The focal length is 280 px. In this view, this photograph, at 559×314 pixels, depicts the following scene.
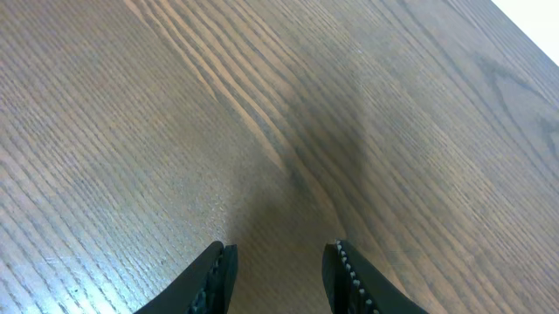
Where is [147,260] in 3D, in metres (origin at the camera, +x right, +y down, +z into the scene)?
(-0.080, 0.061, 0.167)

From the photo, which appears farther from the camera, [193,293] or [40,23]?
[40,23]

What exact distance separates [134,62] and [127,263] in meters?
0.136

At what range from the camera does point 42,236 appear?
156 mm

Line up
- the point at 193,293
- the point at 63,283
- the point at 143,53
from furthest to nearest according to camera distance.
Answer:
the point at 143,53 > the point at 63,283 > the point at 193,293

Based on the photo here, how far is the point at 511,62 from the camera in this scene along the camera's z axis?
319 mm

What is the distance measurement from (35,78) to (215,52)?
0.118 metres

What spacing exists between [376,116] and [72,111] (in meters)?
0.226

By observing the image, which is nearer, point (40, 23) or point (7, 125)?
point (7, 125)

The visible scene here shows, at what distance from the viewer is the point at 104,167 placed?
0.575 ft

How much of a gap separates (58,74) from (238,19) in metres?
0.137

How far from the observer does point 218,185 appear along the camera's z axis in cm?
19.1

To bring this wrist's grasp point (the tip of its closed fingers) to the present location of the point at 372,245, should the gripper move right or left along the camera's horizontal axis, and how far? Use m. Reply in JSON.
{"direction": "right", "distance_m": 0.067}

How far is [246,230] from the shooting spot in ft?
0.613

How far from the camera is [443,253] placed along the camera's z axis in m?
0.220

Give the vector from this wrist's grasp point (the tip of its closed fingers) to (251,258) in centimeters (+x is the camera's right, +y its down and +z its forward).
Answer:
(-1.8, 3.1, 8.7)

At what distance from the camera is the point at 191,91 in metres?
0.206

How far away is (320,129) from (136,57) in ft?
0.477

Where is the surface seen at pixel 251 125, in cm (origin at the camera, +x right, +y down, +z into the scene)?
(-2.3, -2.4, 21.0)

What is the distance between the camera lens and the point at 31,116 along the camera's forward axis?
6.81 inches

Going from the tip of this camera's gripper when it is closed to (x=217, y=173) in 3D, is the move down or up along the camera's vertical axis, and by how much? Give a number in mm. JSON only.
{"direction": "up", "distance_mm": 23}

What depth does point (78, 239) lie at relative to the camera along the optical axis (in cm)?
16.1

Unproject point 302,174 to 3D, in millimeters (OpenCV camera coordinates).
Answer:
(15, 13, 209)

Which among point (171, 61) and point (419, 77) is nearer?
point (171, 61)

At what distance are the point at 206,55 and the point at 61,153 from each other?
0.385 ft

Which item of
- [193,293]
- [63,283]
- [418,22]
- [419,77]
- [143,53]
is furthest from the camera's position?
[418,22]

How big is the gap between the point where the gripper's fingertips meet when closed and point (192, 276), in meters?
0.034
